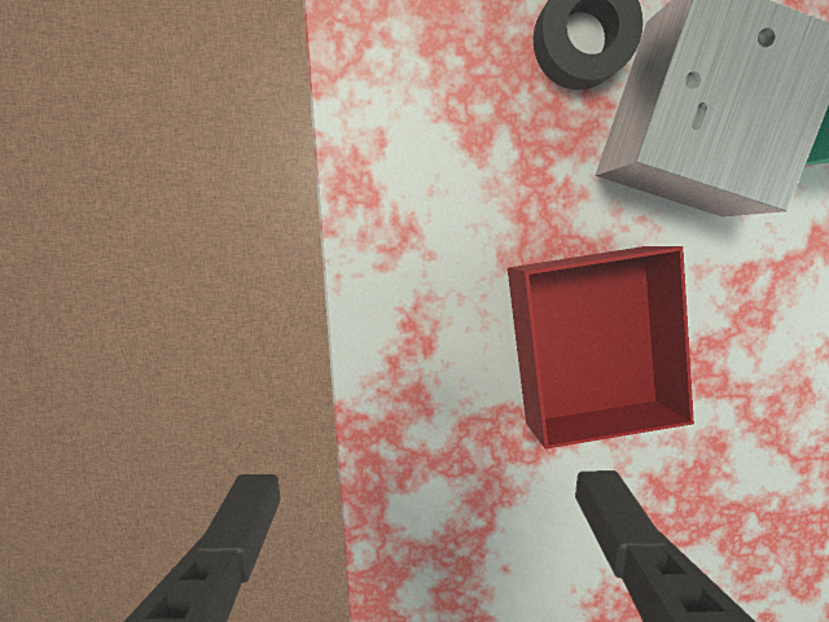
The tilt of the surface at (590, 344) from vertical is 90 degrees.
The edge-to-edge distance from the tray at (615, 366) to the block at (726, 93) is 3 cm.
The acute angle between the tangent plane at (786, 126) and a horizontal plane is 0 degrees.
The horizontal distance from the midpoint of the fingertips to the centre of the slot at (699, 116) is 21 cm.
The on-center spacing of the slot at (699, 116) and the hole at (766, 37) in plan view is 5 cm.
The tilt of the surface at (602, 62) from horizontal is 0 degrees.
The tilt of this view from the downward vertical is 9 degrees.
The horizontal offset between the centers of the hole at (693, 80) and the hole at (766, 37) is 4 cm.
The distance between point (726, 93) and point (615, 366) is 18 cm.
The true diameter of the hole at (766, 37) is 1 cm.
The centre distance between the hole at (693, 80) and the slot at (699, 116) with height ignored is 2 cm.
